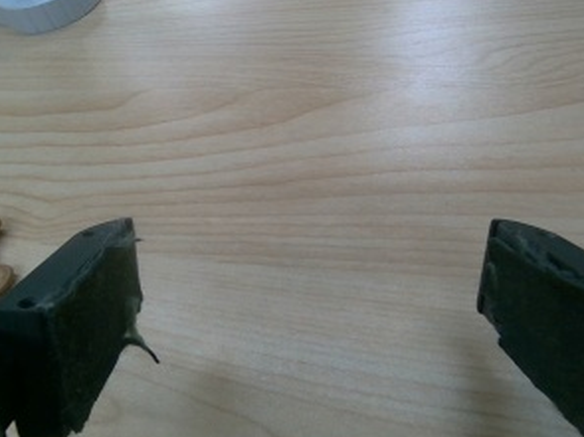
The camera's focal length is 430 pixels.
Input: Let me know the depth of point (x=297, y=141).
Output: That's 163 millimeters.
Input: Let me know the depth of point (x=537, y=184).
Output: That's 139 millimeters.
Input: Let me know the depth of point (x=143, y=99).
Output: That's 191 millimeters.
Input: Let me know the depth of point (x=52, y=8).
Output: That's 239 millimeters.
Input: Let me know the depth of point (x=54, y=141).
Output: That's 182 millimeters.
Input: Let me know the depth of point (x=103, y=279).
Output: That's 76 millimeters.
